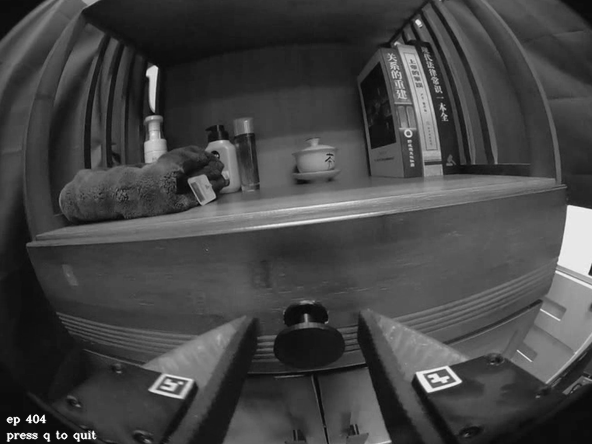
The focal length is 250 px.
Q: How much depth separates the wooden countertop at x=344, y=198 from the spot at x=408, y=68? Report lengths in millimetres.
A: 110 mm
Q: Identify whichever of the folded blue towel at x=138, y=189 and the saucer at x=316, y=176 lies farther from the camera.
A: the saucer
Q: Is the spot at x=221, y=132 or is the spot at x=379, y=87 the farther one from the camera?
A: the spot at x=221, y=132
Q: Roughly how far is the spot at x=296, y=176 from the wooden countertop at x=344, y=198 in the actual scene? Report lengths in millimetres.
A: 279 mm
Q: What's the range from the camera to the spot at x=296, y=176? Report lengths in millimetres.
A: 450 mm
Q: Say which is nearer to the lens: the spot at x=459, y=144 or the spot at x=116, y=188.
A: the spot at x=116, y=188
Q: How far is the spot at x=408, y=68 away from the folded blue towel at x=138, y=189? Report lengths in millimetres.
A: 407 mm
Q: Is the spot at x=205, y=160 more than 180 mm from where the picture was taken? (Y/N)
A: Y
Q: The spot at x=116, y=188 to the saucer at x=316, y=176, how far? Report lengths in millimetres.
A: 318 mm
